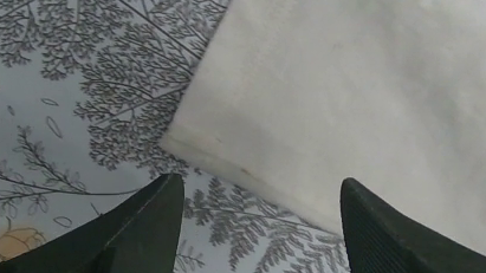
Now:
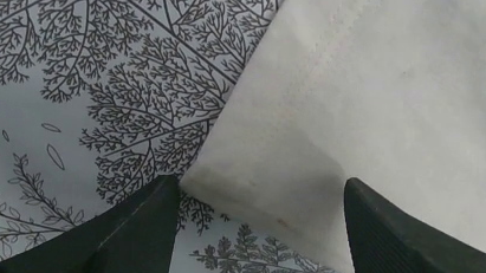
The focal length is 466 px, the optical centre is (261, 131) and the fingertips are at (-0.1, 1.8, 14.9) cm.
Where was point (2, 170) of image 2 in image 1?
[8, 141]
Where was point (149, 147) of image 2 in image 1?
[132, 115]
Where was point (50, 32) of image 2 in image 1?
[47, 22]
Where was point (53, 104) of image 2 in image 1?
[51, 82]
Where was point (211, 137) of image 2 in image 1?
[183, 104]
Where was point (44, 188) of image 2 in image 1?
[44, 154]
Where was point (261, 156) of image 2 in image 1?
[225, 117]
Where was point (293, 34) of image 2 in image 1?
[245, 17]
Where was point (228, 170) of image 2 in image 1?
[198, 130]
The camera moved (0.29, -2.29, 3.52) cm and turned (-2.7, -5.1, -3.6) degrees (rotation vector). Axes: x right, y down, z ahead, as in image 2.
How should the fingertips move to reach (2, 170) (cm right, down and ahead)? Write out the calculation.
Same point in image 1: (8, 141)
Lens distortion: small
Without the rotation = (8, 141) rotated by (2.7, 5.1, 3.6) degrees = (60, 105)
Shift in y = 105 − 170 = -65 px
Pixels from centre = 105 − 131 = -26 px
Depth = (focal length × move down − pixels from centre × move ahead) ÷ shift = (466 × (-2.29) − (-26) × 3.52) ÷ (-65) = (-1067.14 − (-91.52)) ÷ (-65) = -975.62 ÷ (-65) = 15.0 cm
Right of the camera = (x − centre x) × depth ÷ focal length = (2 − 261) × 15.0 ÷ 466 = -8.3 cm
Down from the camera = (y − centre y) × depth ÷ focal length = (170 − 131) × 15.0 ÷ 466 = 1.3 cm
From the fingertips = (right, down, depth) − fingertips = (-8.3, 1.3, 15.0) − (-0.1, 1.8, 14.9) = (-8.2, -0.5, 0.1) cm
Between the fingers? no
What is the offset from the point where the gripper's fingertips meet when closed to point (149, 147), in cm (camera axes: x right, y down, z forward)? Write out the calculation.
Same point in image 1: (132, 115)
Lens distortion: small
Without the rotation = (132, 115) rotated by (2.7, 5.1, 3.6) degrees = (177, 87)
Shift in y = 87 − 147 = -60 px
Pixels from centre = 87 − 131 = -44 px
Depth = (focal length × move down − pixels from centre × move ahead) ÷ shift = (466 × (-2.29) − (-44) × 3.52) ÷ (-60) = (-1067.14 − (-154.88)) ÷ (-60) = -912.26 ÷ (-60) = 15.2 cm
Right of the camera = (x − centre x) × depth ÷ focal length = (149 − 261) × 15.2 ÷ 466 = -3.7 cm
Down from the camera = (y − centre y) × depth ÷ focal length = (147 − 131) × 15.2 ÷ 466 = 0.5 cm
From the fingertips = (right, down, depth) − fingertips = (-3.7, 0.5, 15.2) − (-0.1, 1.8, 14.9) = (-3.6, -1.3, 0.3) cm
Between the fingers? maybe
